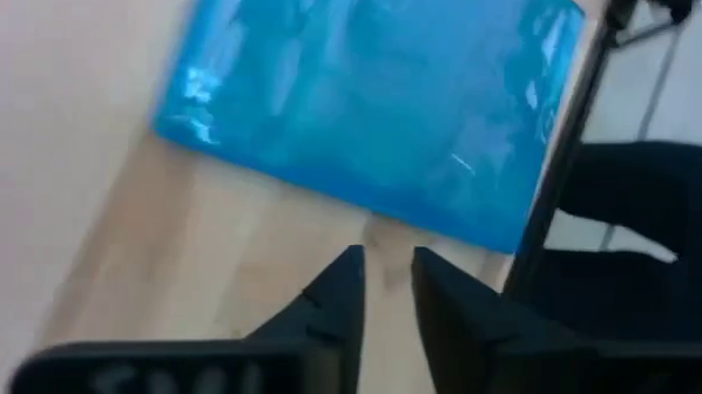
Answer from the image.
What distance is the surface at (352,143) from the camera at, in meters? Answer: It's 0.188 metres away.
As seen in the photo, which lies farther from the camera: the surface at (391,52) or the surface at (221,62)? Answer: the surface at (391,52)
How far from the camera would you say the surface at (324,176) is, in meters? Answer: That's 0.183 metres.
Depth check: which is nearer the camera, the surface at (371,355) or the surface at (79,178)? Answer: The surface at (79,178).
